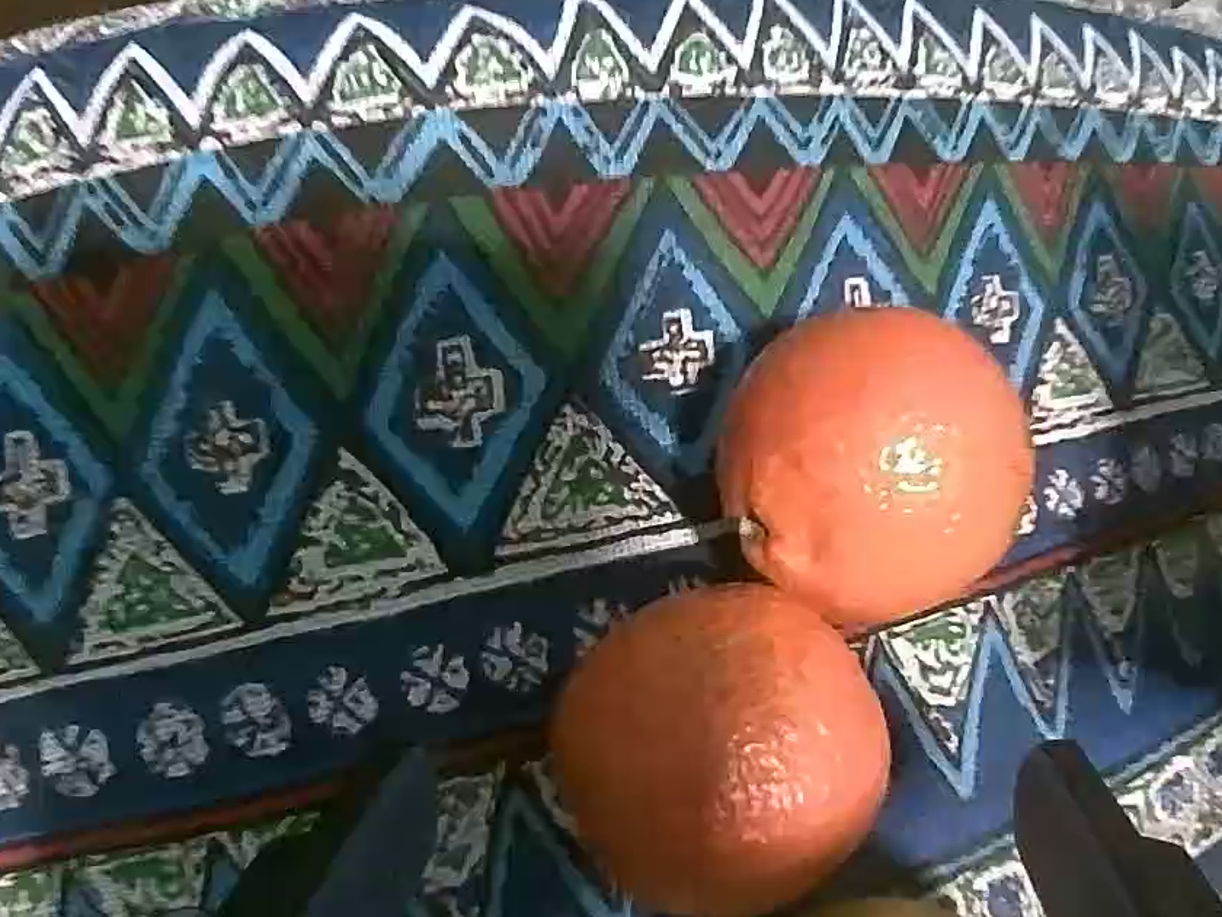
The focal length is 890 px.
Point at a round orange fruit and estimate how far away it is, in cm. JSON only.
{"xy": [715, 732], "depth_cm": 10.5}
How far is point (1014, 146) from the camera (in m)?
0.171
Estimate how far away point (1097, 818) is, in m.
0.090
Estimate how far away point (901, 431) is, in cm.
11.7
